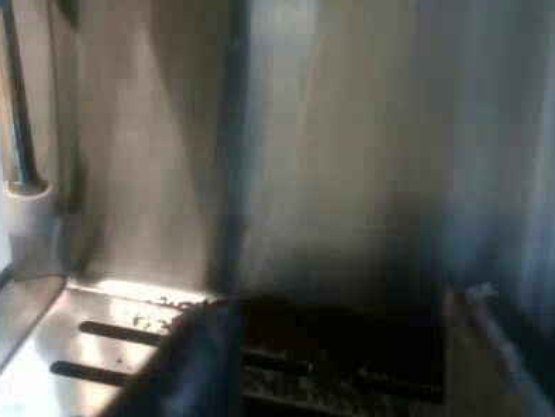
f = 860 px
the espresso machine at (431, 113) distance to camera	20.5 cm
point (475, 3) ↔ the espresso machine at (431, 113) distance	2.8 cm
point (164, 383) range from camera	10.4 cm
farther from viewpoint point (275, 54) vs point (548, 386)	point (275, 54)
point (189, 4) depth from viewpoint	20.9 cm
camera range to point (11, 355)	24.2 cm
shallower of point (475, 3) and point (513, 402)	point (513, 402)
